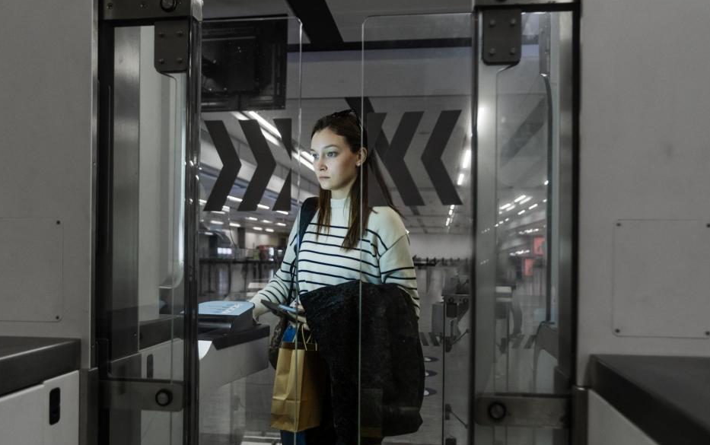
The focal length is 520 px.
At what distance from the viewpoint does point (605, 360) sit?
978mm

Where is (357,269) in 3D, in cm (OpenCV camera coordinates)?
(1, 17, 190)

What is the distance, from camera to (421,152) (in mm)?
1763

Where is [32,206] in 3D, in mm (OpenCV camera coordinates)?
(-762, -36, 1286)

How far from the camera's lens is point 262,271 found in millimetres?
4033

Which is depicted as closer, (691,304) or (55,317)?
(691,304)

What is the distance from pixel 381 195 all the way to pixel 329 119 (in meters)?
0.42

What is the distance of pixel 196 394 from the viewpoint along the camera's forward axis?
4.60 ft

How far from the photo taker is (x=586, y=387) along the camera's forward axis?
1063mm

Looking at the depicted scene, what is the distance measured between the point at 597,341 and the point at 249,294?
4.78 feet

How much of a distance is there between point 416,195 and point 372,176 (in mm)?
171

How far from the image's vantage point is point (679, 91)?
1.03 meters

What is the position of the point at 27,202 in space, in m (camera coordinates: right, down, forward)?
(-0.77, -0.05, 1.29)

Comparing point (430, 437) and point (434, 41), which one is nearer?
point (434, 41)

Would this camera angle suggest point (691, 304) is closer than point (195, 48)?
Yes

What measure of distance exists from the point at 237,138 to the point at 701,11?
143 centimetres

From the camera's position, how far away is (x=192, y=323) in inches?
55.9

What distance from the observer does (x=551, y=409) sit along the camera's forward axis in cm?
113

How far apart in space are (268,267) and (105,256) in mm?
2597

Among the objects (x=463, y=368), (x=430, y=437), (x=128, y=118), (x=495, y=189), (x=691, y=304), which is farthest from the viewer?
(x=430, y=437)

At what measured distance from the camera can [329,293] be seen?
192 cm

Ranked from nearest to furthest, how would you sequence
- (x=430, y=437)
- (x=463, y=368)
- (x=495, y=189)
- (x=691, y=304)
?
1. (x=691, y=304)
2. (x=495, y=189)
3. (x=463, y=368)
4. (x=430, y=437)

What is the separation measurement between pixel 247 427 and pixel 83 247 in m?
1.98
